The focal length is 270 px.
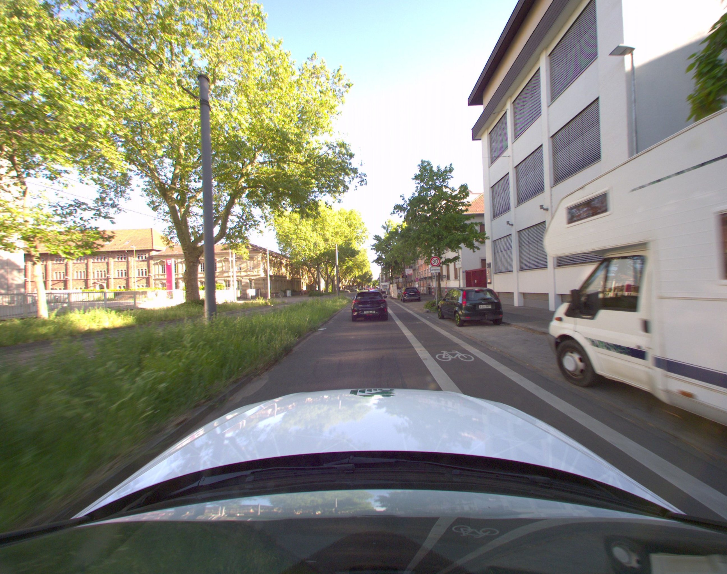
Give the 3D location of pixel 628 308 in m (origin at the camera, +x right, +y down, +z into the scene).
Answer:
(3.08, 0.27, 3.22)

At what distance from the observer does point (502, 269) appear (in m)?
17.8

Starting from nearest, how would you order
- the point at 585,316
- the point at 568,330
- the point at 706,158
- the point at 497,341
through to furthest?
1. the point at 706,158
2. the point at 585,316
3. the point at 568,330
4. the point at 497,341

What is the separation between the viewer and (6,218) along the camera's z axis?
11.0 meters

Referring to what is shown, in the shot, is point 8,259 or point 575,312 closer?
point 575,312

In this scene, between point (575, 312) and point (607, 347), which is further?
point (575, 312)

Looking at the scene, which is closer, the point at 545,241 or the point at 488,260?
the point at 545,241

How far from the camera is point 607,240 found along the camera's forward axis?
327 cm

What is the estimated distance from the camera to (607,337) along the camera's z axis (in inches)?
137

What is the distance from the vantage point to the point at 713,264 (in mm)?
2281

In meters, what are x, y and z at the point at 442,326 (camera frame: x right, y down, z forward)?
(2.79, 1.54, 10.25)

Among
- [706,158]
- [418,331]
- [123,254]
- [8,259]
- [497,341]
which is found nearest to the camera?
[706,158]

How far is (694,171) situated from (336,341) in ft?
23.3

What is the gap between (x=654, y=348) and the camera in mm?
2774

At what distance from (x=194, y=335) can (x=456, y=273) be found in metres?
25.8

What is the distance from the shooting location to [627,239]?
118 inches

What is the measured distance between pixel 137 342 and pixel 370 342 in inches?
196

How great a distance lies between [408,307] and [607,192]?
17.1 meters

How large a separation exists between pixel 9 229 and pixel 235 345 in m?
15.3

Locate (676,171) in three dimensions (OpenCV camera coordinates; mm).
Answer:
(2828, -1029, 2497)

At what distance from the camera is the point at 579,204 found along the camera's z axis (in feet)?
12.1

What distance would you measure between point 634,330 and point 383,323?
28.5 ft

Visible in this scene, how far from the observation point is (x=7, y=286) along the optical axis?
114 feet
